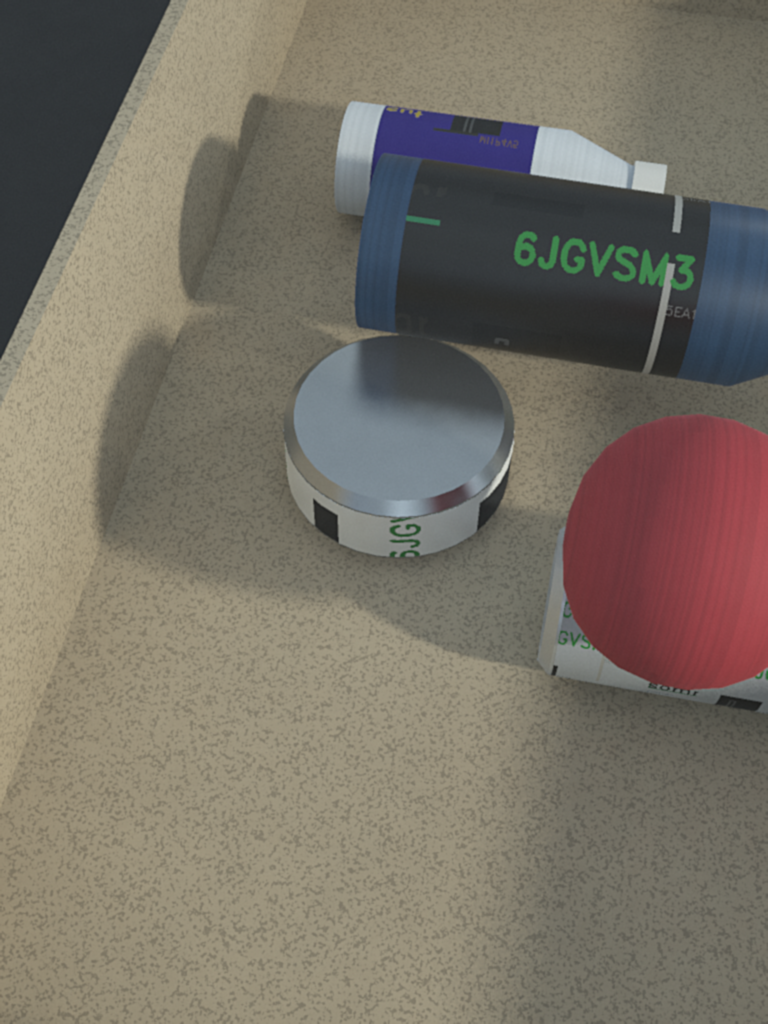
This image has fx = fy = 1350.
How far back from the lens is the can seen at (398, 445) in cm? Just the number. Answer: 48.6
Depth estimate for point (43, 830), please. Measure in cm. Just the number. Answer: 44.0
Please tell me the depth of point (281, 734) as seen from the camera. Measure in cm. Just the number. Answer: 46.0
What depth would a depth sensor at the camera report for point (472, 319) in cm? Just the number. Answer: 48.8
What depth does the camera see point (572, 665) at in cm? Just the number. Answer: 44.3
